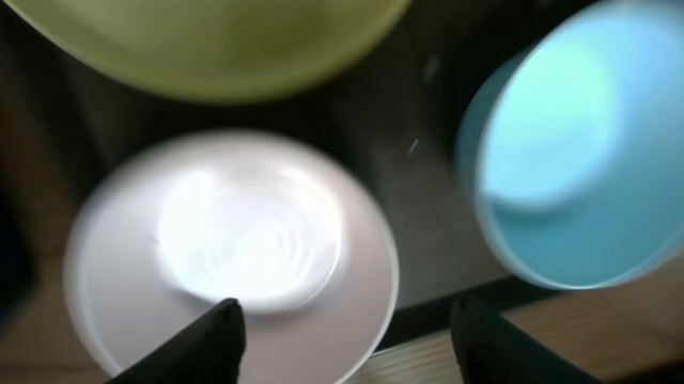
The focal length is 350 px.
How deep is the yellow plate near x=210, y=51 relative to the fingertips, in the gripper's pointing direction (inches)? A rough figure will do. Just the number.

4

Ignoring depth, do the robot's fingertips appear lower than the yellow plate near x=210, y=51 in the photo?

yes

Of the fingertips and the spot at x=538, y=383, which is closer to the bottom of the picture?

the spot at x=538, y=383

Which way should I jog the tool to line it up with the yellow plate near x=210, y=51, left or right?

left

